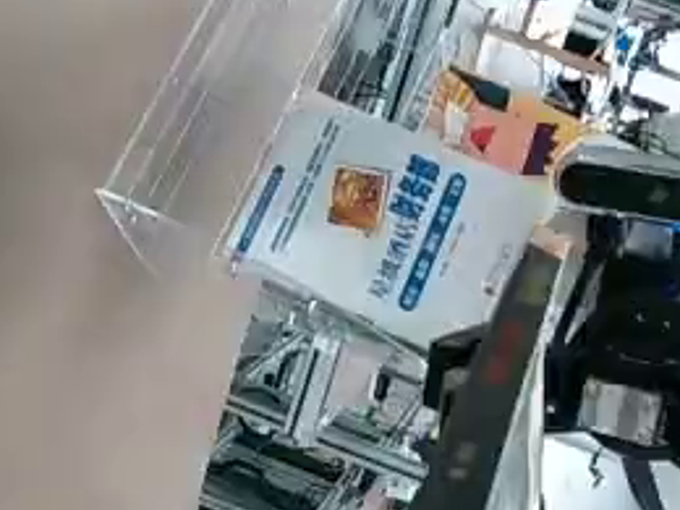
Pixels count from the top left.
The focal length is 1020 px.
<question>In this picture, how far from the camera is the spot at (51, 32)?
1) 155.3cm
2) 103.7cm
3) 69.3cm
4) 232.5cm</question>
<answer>3)</answer>
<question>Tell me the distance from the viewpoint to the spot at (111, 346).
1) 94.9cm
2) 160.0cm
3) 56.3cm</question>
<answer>1)</answer>
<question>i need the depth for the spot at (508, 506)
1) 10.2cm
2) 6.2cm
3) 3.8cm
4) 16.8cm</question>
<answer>4)</answer>
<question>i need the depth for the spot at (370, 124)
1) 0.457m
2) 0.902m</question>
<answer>2)</answer>
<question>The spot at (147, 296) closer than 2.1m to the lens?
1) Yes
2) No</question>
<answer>1)</answer>
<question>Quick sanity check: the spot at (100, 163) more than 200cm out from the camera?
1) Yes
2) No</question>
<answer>2)</answer>
